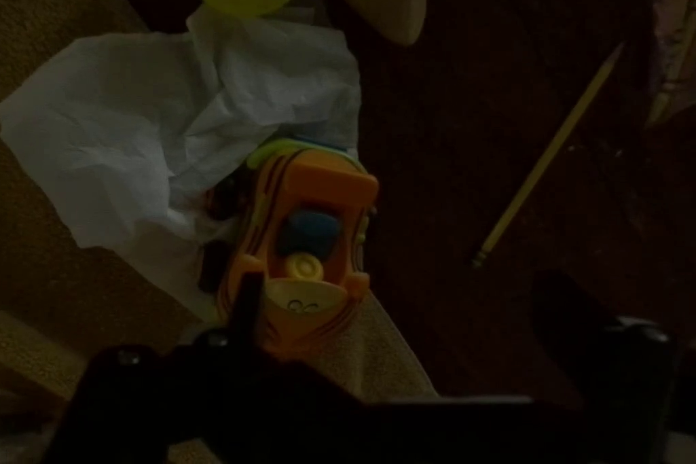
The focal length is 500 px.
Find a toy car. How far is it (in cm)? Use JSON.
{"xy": [309, 233], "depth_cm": 24.8}
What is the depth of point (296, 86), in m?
0.262
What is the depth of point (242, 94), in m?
0.254
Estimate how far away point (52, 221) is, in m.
0.262
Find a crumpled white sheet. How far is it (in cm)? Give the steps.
Position in the image: (142, 130)
Endpoints: (78, 245), (265, 18)
Size in pixels = √((265 - 78)² + (245 - 18)²) = 294 px
Real size ≈ 14.7 cm
Depth = focal length × real size / size in pixels = 500 × 14.7 / 294 = 25.0 cm
